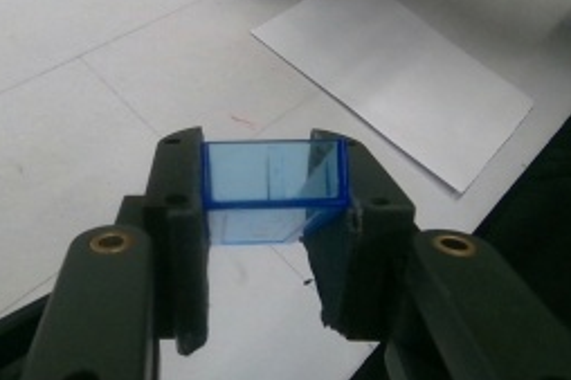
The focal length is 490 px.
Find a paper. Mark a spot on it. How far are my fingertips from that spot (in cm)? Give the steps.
Where the fingertips would meet: pixel (244, 197), depth ≈ 10.8 cm
Paper: pixel (439, 104), depth ≈ 28.0 cm
Forward = object depth − fingertip depth = 28.0 − 10.8 = 17.2 cm
Right of the fingertips ≈ 12.0 cm
Down from the fingertips ≈ -6.1 cm
Distance = √(forward² + right² + down²) = √(17.2² + 12.0² + (-6.1)²) = 21.8 cm
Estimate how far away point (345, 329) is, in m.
0.096
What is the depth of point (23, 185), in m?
0.208
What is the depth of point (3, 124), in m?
0.221
